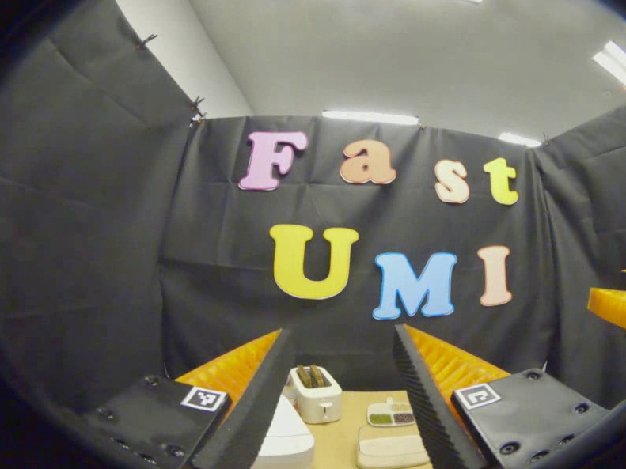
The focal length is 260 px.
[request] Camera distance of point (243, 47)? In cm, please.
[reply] 207.7 cm.
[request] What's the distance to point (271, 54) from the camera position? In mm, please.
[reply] 2197 mm.
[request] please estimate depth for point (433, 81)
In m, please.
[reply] 2.062 m.
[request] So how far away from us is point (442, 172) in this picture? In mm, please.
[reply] 1077 mm.
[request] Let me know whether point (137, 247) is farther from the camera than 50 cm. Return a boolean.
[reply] True
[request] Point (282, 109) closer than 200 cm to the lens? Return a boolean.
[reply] False
